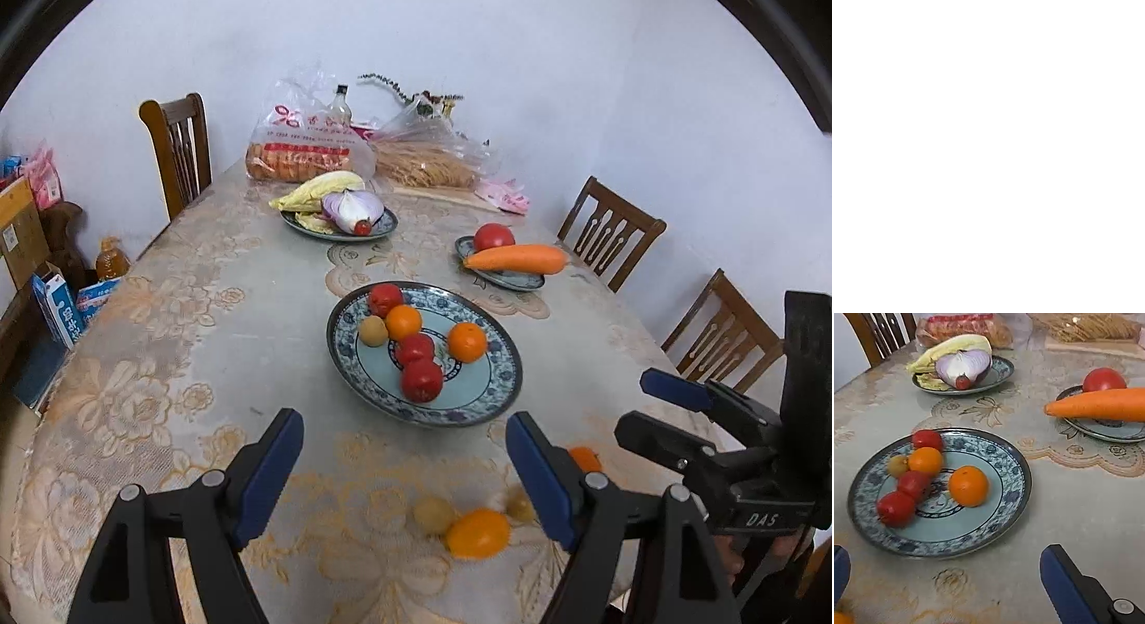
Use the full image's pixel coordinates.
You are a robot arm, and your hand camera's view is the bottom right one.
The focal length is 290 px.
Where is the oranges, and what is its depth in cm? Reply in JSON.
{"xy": [968, 485], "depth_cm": 24.2}
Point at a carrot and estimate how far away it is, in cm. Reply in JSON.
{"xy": [1115, 405], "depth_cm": 28.6}
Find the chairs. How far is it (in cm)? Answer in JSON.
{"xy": [875, 314], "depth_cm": 87.4}
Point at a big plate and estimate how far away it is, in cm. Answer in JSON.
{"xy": [1001, 455], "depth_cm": 29.6}
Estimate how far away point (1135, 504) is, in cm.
23.2
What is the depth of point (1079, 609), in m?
0.076
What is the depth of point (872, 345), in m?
0.821
